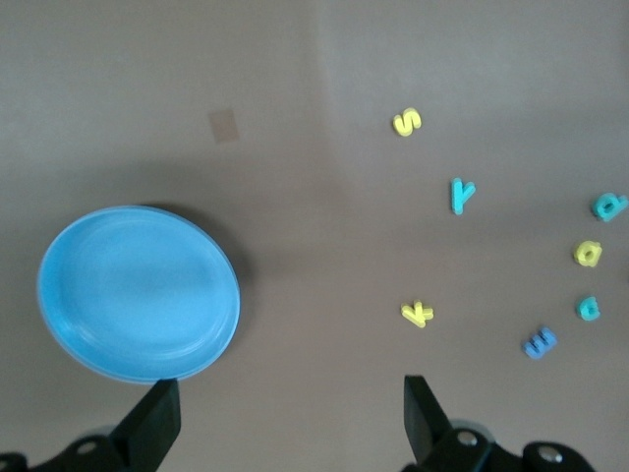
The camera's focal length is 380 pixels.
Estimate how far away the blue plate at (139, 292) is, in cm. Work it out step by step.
Real span ≈ 19.8 cm
Edges: (38, 295), (239, 295)
Span in pixels = 239 − 38 = 201 px
Depth = focal length × real span / span in pixels = 380 × 19.8 / 201 = 37.4 cm
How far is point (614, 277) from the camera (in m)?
0.44
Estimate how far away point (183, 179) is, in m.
0.38
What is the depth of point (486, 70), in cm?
36.6
